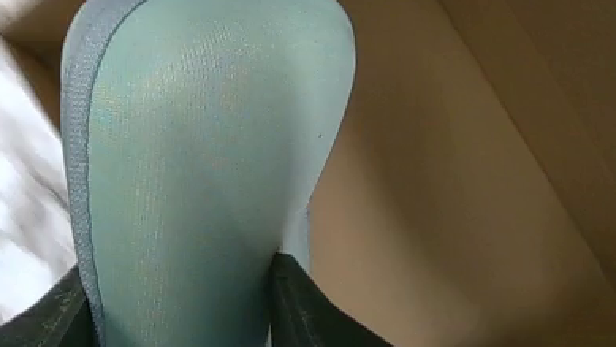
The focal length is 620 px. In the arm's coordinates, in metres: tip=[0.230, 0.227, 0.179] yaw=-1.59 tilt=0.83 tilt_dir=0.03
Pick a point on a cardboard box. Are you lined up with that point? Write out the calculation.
Cardboard box: pixel (517, 198)
Where the gripper would land if lowered straight down: (191, 267)
Offset right in the picture ≈ 0.144 m
Offset up in the picture ≈ 0.006 m
Picture right, in the arm's axes = (cos(yaw), sin(yaw)) = (cos(-1.59), sin(-1.59)) = (-0.019, -1.000)
Picture up, in the arm's axes = (-sin(yaw), cos(yaw)) = (1.000, -0.019)
Move = offset right × picture right + offset up × picture up = 0.144 × (-0.019, -1.000) + 0.006 × (1.000, -0.019) = (0.003, -0.144) m
Goal = tip + move = (0.230, 0.227) + (0.003, -0.144) = (0.233, 0.083) m
Distance to move = √(0.003² + (-0.144)²) = 0.144 m
Lined up (within 0.02 m)? 0.144 ≥ 0.02, so no
